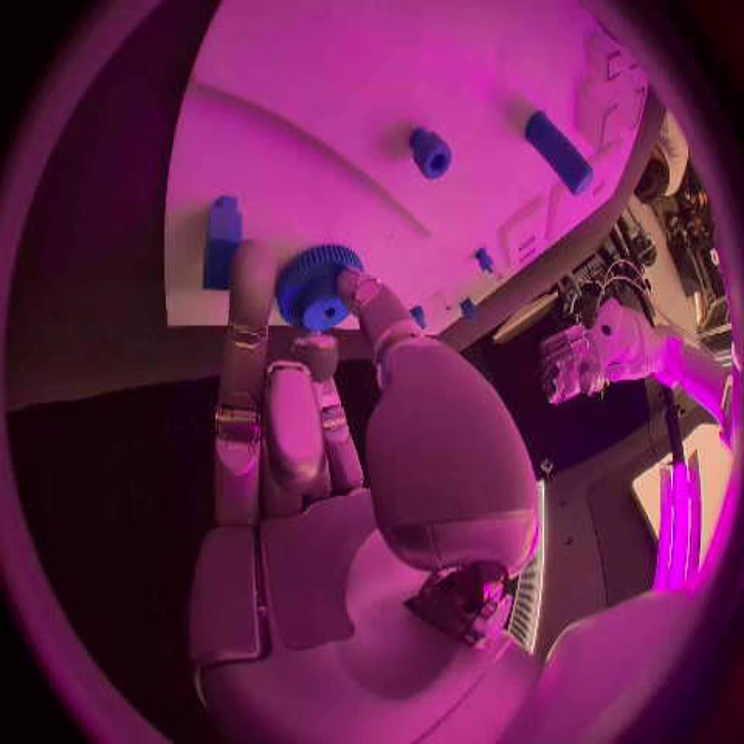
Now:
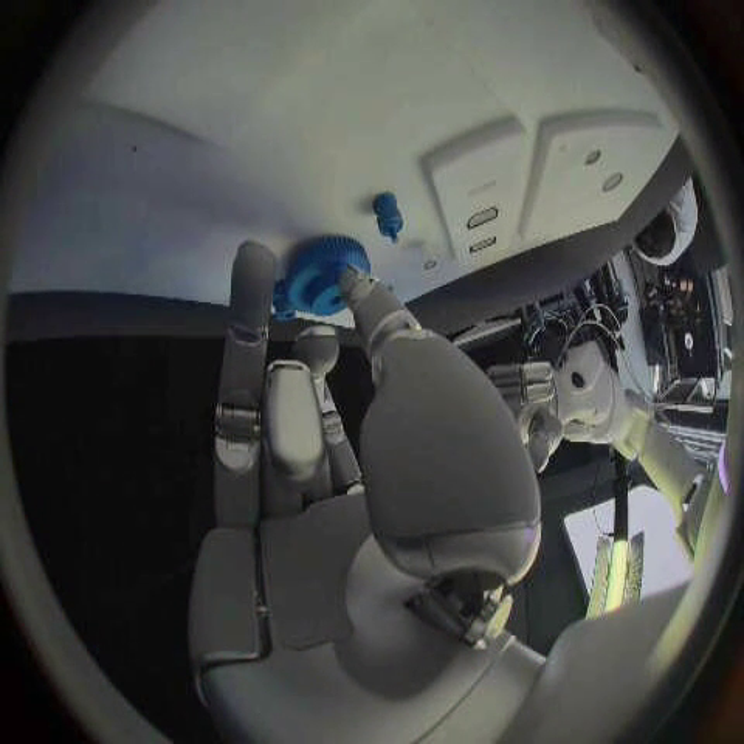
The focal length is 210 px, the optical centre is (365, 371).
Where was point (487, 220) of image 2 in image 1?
[529, 242]
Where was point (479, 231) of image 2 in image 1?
[525, 249]
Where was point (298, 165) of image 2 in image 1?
[452, 244]
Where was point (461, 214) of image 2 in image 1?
[514, 245]
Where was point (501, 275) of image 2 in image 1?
[537, 265]
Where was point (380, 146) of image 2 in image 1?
[485, 229]
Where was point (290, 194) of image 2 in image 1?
[443, 258]
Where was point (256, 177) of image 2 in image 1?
[433, 252]
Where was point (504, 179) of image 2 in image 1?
[537, 221]
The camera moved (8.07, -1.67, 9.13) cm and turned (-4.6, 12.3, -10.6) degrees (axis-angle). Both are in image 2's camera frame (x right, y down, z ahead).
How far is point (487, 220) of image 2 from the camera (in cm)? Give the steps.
Same point in image 1: (529, 242)
Lens distortion: too large to triangulate
Depth: about 11.7 cm
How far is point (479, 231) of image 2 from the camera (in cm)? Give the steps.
Same point in image 1: (525, 249)
Lens distortion: too large to triangulate
Depth: about 12.8 cm
